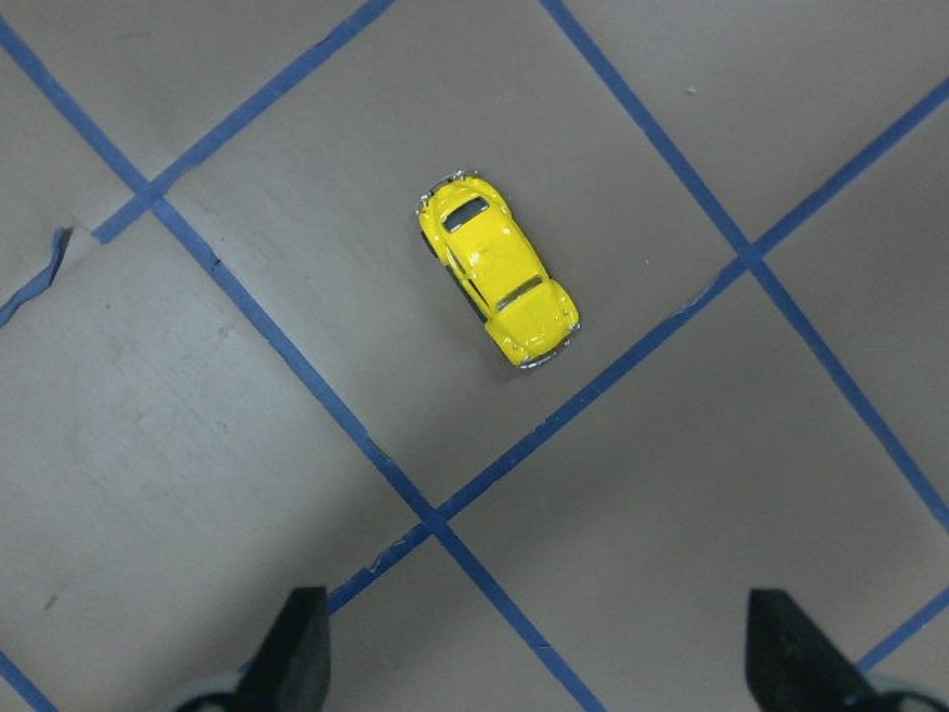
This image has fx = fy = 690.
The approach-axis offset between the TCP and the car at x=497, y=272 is 0.202m.
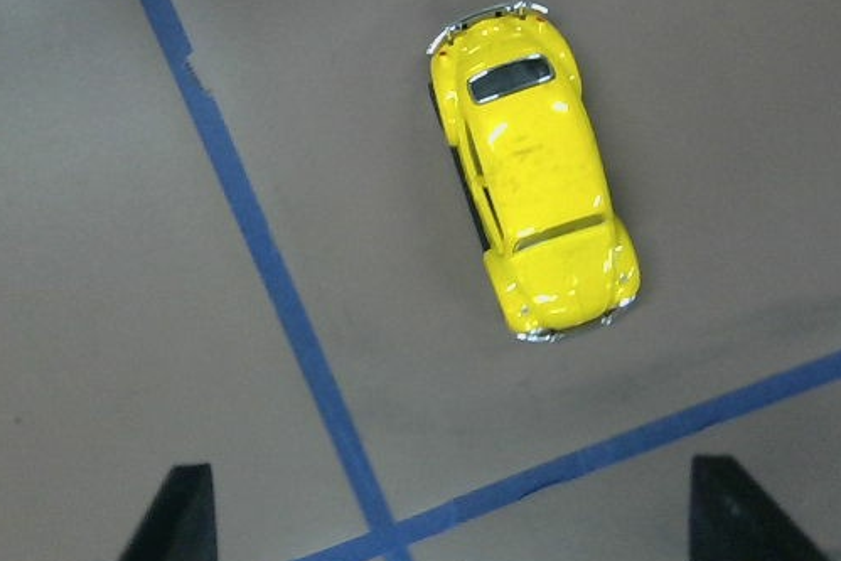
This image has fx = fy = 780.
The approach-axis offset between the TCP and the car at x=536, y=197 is 0.088m.
